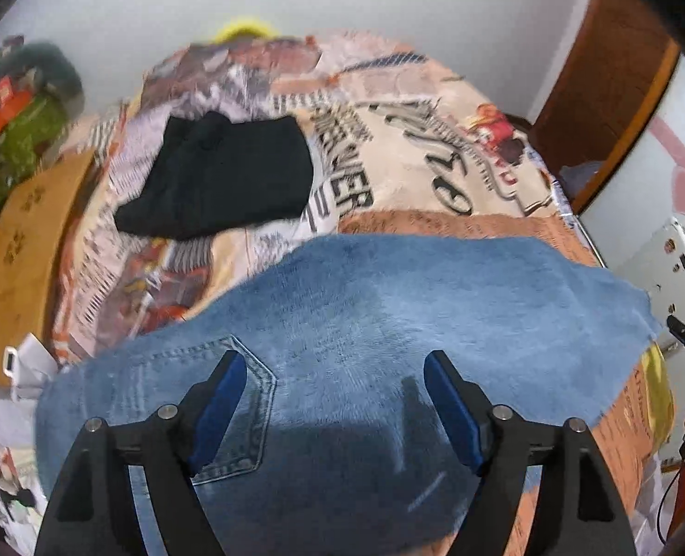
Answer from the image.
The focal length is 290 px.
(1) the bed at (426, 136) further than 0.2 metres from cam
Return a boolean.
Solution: True
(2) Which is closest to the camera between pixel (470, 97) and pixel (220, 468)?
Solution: pixel (220, 468)
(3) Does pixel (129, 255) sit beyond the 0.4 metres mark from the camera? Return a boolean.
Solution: False
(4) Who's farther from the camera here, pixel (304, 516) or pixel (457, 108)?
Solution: pixel (457, 108)
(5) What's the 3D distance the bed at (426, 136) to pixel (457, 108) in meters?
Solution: 0.220
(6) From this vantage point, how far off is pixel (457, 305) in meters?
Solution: 0.195
